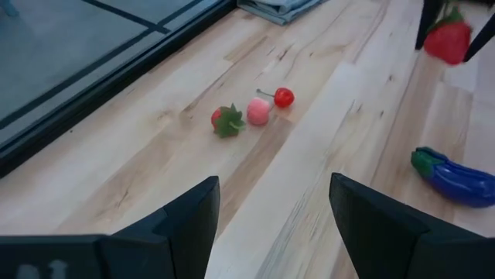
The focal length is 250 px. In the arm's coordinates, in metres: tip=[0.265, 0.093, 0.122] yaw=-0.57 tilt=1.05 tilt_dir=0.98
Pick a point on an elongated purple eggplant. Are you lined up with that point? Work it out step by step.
Elongated purple eggplant: at (462, 183)
Going straight down, the gripper lands at: (257, 265)
Gap right in the image ≈ 0.187 m
Gap up in the image ≈ 0.060 m
Image right, in the arm's axes = (cos(yaw), sin(yaw)) = (cos(-0.57), sin(-0.57)) = (0.842, -0.540)
Image up, in the arm's axes = (-sin(yaw), cos(yaw)) = (0.540, 0.842)
Move = gap right × image right + gap up × image up = 0.187 × (0.842, -0.540) + 0.060 × (0.540, 0.842) = (0.190, -0.050) m
New position = tip + move = (0.265, 0.093) + (0.190, -0.050) = (0.455, 0.043) m
Distance to move = √(0.190² + (-0.050)²) = 0.196 m
Lined up (within 0.02 m)? 0.196 ≥ 0.02, so no
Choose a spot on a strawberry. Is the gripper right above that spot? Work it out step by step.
Strawberry: at (447, 39)
Going straight down, the gripper lands at: (257, 265)
Gap right in the image ≈ 0.149 m
Gap up in the image ≈ 0.135 m
Image right, in the arm's axes = (cos(yaw), sin(yaw)) = (cos(-0.57), sin(-0.57)) = (0.842, -0.540)
Image up, in the arm's axes = (-sin(yaw), cos(yaw)) = (0.540, 0.842)
Move = gap right × image right + gap up × image up = 0.149 × (0.842, -0.540) + 0.135 × (0.540, 0.842) = (0.198, 0.033) m
New position = tip + move = (0.265, 0.093) + (0.198, 0.033) = (0.463, 0.126) m
Distance to move = √(0.198² + 0.033²) = 0.201 m
Lined up (within 0.02 m)? 0.201 ≥ 0.02, so no
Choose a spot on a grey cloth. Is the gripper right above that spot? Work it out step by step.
Grey cloth: at (282, 15)
Going straight down, the gripper lands at: (257, 265)
Gap right in the image ≈ 0.049 m
Gap up in the image ≈ 0.387 m
Image right, in the arm's axes = (cos(yaw), sin(yaw)) = (cos(-0.57), sin(-0.57)) = (0.842, -0.540)
Image up, in the arm's axes = (-sin(yaw), cos(yaw)) = (0.540, 0.842)
Move = gap right × image right + gap up × image up = 0.049 × (0.842, -0.540) + 0.387 × (0.540, 0.842) = (0.250, 0.299) m
New position = tip + move = (0.265, 0.093) + (0.250, 0.299) = (0.515, 0.392) m
Distance to move = √(0.250² + 0.299²) = 0.390 m
Lined up (within 0.02 m)? 0.390 ≥ 0.02, so no
